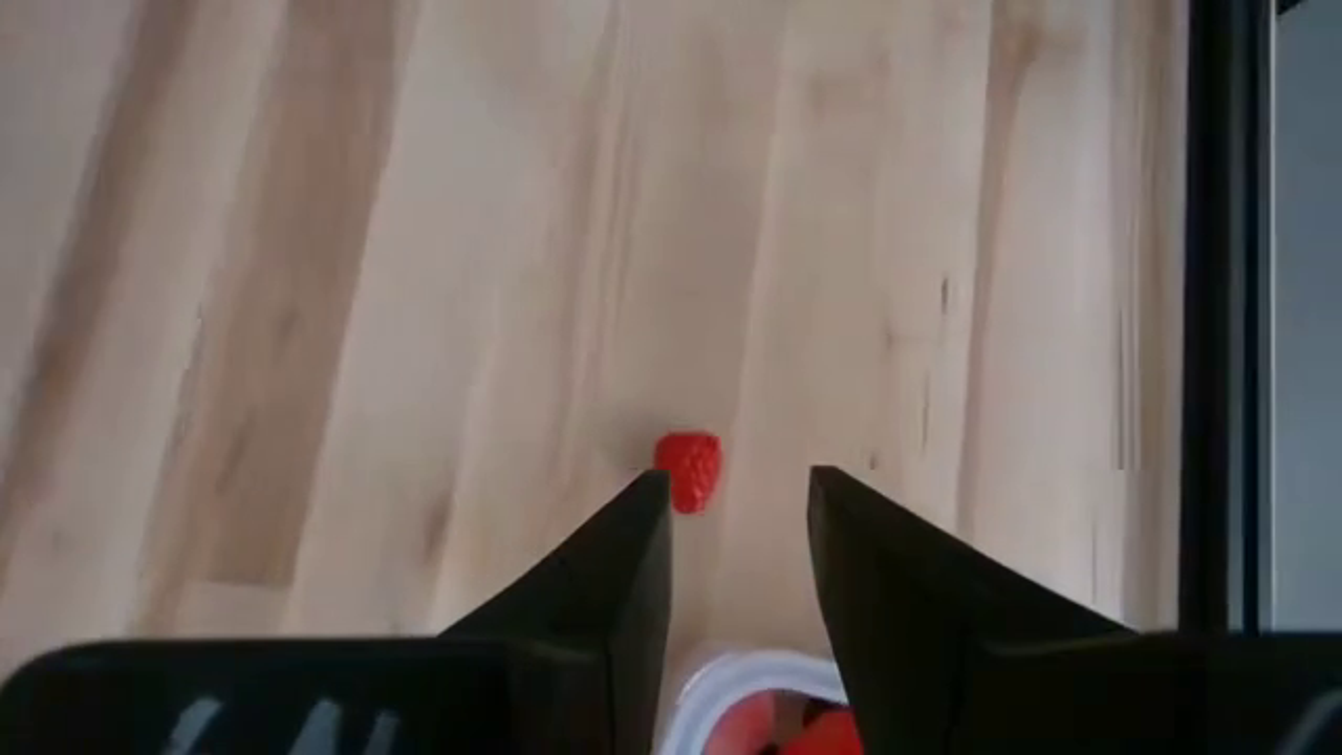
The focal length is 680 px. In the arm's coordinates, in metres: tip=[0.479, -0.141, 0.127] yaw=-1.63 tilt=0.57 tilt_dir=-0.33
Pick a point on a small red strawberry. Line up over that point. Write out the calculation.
Small red strawberry: pixel (688, 468)
Spot straight below the gripper: (651, 499)
Gap right in the image ≈ 0.010 m
Gap up in the image ≈ 0.010 m
Image right, in the arm's axes = (cos(yaw), sin(yaw)) = (cos(-1.63), sin(-1.63)) = (-0.059, -0.998)
Image up, in the arm's axes = (-sin(yaw), cos(yaw)) = (0.998, -0.059)
Move = gap right * image right + gap up * image up = 0.010 * (-0.059, -0.998) + 0.010 * (0.998, -0.059) = (0.009, -0.011) m
Goal = tip + move = (0.479, -0.141) + (0.009, -0.011) = (0.488, -0.152) m
Distance to move = sqrt(0.009^2 + (-0.011)^2) = 0.014 m
Already lined up (within 0.02 m)? 0.014 < 0.02, so yes
